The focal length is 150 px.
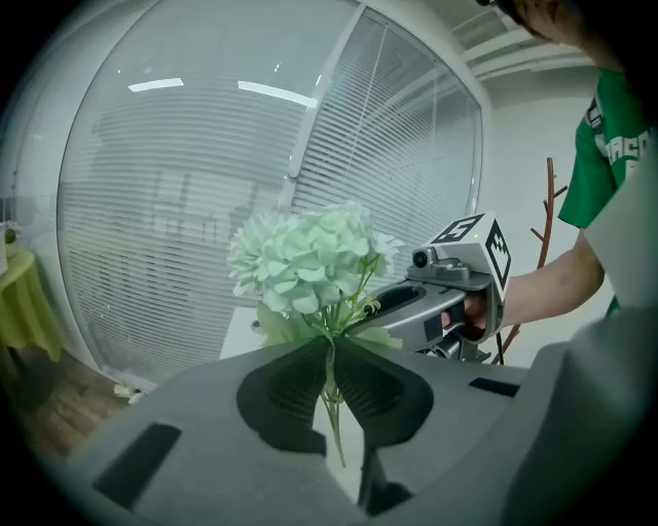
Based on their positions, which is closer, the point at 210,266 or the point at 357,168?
the point at 210,266

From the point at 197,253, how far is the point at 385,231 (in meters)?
0.667

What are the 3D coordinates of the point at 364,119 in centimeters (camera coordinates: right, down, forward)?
(12.3, -51.8, 43.9)

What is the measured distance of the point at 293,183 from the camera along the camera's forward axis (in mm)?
409

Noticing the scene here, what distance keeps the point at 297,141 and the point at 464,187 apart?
3.387ft

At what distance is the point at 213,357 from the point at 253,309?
12.43 inches

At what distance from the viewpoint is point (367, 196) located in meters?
0.536

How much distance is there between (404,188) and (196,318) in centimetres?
95.1

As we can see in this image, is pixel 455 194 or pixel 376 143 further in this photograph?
pixel 455 194

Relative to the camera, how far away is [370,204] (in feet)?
1.802

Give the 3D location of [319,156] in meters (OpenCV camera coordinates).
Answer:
(-0.036, -0.332, 0.431)

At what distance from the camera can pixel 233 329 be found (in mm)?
382

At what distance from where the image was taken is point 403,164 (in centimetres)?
55.0

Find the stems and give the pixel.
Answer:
[331, 383]

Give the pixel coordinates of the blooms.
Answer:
(309, 258)

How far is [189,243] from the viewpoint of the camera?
36.6 cm

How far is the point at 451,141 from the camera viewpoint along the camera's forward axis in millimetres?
617

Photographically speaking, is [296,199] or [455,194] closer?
[296,199]

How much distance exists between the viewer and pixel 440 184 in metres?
0.660
